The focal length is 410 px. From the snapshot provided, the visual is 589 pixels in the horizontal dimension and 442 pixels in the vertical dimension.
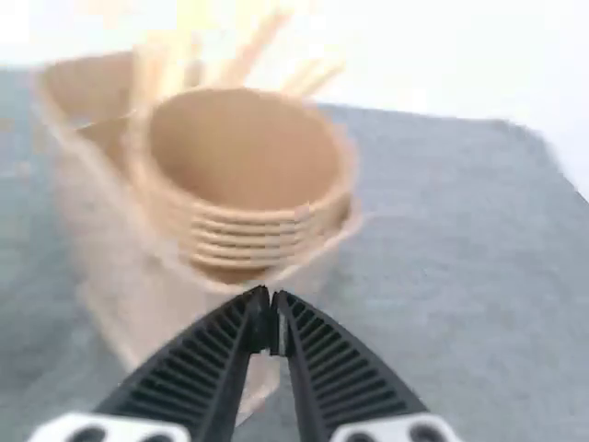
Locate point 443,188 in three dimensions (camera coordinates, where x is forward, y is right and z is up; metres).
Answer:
(0.451, 0.152, 0.036)

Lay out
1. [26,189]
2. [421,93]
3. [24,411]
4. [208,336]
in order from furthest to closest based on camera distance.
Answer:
[421,93] > [26,189] > [24,411] > [208,336]

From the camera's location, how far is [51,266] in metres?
0.292

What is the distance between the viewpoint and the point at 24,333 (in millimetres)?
257

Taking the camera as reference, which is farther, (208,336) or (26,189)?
(26,189)

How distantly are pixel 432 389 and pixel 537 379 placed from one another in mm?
88

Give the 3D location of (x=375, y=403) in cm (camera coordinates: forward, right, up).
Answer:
(8.5, 1.5, -3.7)

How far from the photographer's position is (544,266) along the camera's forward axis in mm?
398

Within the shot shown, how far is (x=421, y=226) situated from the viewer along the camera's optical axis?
1.317ft

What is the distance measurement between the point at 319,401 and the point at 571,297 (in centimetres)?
37.8

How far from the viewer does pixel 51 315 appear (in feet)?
0.883

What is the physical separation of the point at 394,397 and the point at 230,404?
3.7 centimetres

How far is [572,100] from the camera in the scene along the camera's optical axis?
21.25 inches

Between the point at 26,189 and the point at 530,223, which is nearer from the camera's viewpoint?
the point at 26,189

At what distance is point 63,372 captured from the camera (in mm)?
247

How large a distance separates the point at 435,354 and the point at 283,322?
22.6cm

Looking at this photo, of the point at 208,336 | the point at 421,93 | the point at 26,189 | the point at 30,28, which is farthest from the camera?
the point at 421,93

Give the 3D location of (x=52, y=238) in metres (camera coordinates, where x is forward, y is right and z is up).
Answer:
(0.309, -0.186, -0.012)

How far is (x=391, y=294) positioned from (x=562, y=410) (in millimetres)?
143

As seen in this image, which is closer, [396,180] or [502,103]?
[396,180]

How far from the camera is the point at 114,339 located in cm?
26.5

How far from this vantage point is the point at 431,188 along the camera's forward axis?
0.447 metres

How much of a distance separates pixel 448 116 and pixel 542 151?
0.427ft
